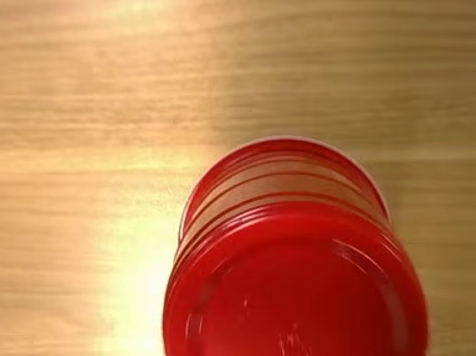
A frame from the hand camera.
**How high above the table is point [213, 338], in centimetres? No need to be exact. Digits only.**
11

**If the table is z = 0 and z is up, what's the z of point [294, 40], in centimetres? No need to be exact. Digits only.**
0

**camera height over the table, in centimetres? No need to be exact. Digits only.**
22

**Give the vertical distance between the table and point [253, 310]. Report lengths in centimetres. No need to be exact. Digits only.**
11

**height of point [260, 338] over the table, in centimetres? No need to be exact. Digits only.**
11

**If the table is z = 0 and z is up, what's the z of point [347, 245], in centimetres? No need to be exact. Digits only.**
11

